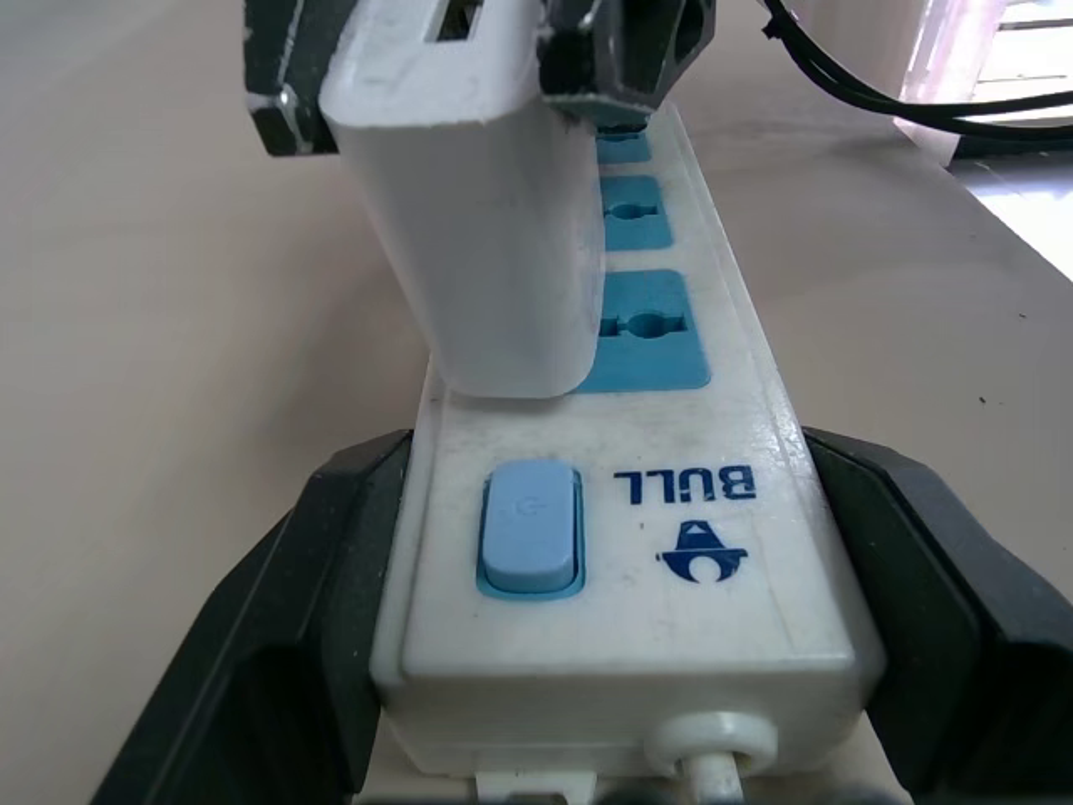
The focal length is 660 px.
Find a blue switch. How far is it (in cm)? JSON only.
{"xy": [530, 537], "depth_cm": 8.1}
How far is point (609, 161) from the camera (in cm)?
16.2
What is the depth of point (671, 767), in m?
0.081
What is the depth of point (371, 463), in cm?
8.9
